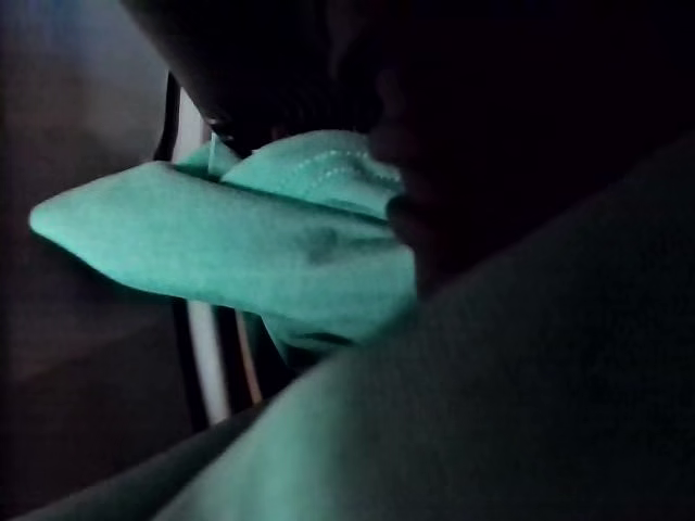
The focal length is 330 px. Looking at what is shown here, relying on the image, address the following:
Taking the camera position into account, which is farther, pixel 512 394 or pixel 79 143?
pixel 79 143

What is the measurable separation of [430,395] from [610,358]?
2.6cm

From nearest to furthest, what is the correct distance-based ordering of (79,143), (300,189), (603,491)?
(603,491), (300,189), (79,143)

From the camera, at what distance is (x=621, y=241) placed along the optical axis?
0.053 metres

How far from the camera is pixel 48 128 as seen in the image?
100 mm

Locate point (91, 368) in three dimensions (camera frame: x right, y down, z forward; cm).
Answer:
(-7.3, 2.6, 9.0)

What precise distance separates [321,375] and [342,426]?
0.036 feet

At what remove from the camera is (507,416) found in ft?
0.158

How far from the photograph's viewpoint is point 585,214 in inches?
2.22

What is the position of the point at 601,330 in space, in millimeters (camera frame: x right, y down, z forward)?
(36, 9, 49)

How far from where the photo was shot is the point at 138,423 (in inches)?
3.50

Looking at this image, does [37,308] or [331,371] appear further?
[37,308]

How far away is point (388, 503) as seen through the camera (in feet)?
0.151

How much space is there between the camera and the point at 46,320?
91mm

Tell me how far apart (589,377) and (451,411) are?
0.020 metres

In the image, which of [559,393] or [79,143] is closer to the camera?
[559,393]

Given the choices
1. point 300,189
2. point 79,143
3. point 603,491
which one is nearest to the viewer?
point 603,491

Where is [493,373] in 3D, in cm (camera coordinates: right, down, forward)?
(2.1, 1.6, 5.1)

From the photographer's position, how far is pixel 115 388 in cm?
9.1

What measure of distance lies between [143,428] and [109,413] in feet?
0.033

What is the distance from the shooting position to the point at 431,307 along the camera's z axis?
61 mm
